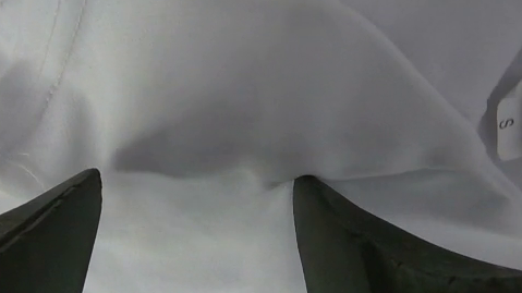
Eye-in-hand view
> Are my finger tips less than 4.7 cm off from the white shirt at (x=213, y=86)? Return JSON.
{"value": true}
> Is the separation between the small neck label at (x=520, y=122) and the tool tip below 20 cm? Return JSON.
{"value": true}
